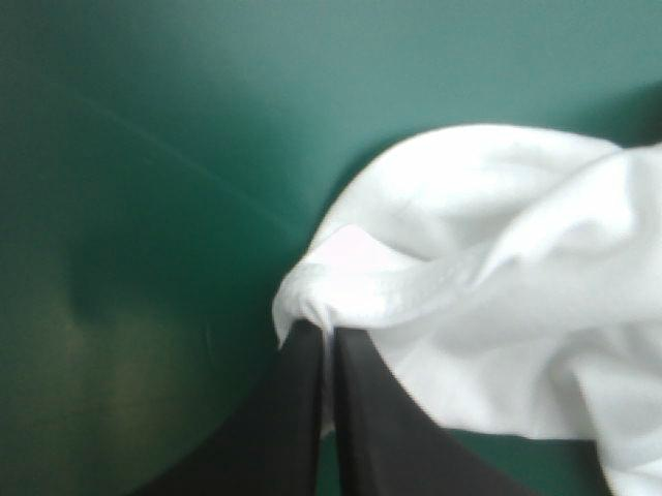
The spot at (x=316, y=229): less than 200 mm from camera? Yes
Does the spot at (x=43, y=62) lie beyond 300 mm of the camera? No
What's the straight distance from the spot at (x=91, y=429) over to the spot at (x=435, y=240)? Close to 104 mm.
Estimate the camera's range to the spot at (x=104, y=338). Looks like 133 mm.
